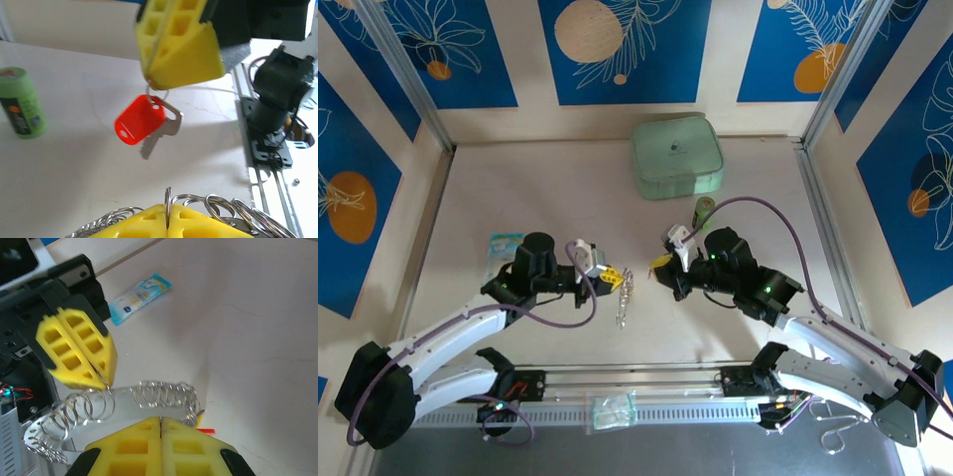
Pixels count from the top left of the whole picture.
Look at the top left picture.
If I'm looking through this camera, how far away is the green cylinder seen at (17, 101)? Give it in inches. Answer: It's roughly 12.7in from the lens.
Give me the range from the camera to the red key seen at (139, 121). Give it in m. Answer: Depth: 0.128m.
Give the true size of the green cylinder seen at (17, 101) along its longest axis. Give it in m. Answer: I make the green cylinder seen at (17, 101) about 0.116m.
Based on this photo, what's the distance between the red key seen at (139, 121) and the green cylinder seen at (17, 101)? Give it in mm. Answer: My estimate is 285mm.
